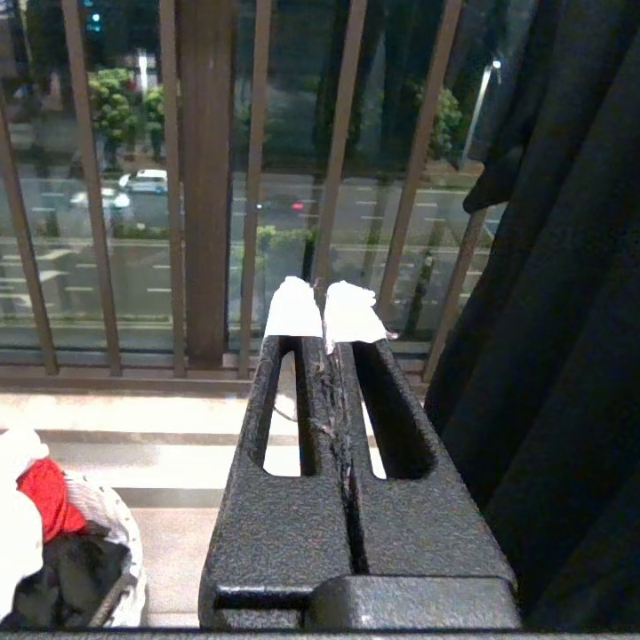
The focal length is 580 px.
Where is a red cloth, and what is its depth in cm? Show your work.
Location: (41, 483)
Endpoints: (32, 464), (65, 532)
Apparent size = √((65 - 32)² + (532 - 464)²) = 76 px
Physical size ≈ 11.1 cm
Depth = focal length × physical size / apparent size = 580 × 11.1 / 76 = 84.7 cm
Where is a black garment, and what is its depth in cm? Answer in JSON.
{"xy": [60, 594], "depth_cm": 77.2}
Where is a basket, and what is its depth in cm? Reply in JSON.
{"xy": [92, 496], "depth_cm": 84.4}
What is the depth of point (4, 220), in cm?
99.6
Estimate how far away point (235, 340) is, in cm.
115.2
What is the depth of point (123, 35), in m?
0.803
